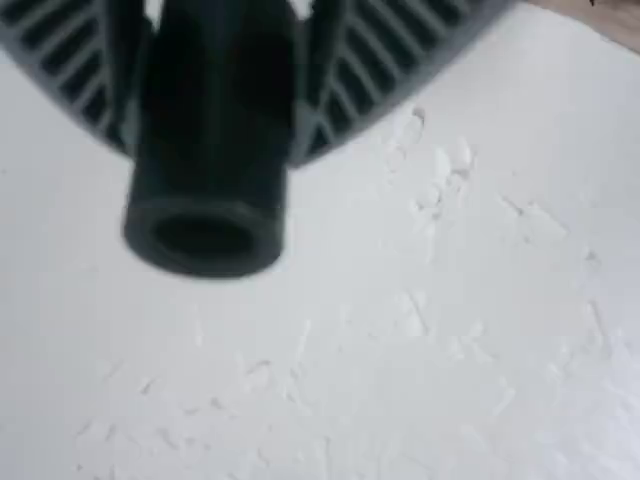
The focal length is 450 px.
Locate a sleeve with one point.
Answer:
[211,150]

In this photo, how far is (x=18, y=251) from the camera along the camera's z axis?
9.13 inches
